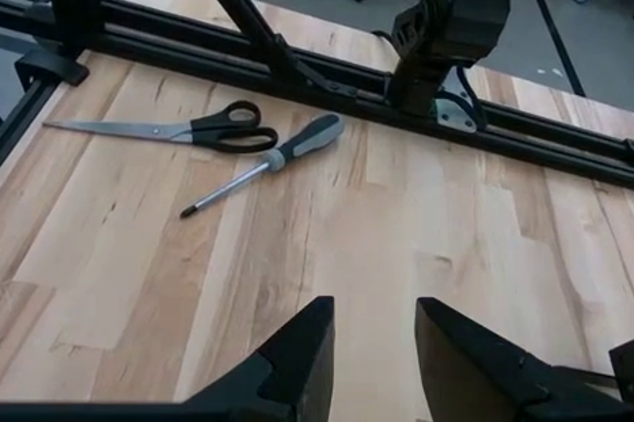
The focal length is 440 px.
Query: Give a pixel on a screwdriver, and its distance along the optical axis in cm.
Result: (266, 162), 42.4 cm
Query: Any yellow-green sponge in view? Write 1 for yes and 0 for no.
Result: 0
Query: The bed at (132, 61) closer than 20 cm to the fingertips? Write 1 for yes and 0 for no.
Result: This photo doesn't show any bed.
